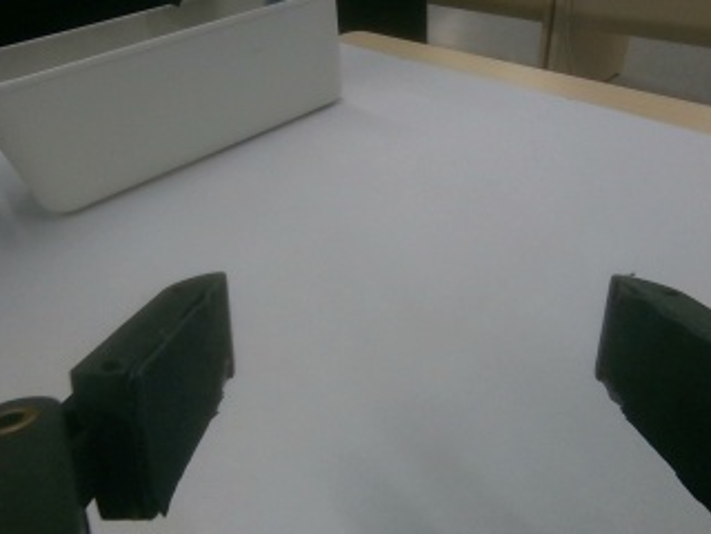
What depth would a depth sensor at the camera report for point (x=52, y=134)? Use centimeters. Tell me briefly.
Answer:
Somewhere near 31.7 centimetres.
What is the depth value of point (x=149, y=401)? Use centimeters. Tell me briefly.
Answer:
About 6.6 centimetres.
From where this photo was taken, how far away is point (x=12, y=230)? Use centimeters. Tell me briefly.
Answer:
It's roughly 34.7 centimetres from the lens.
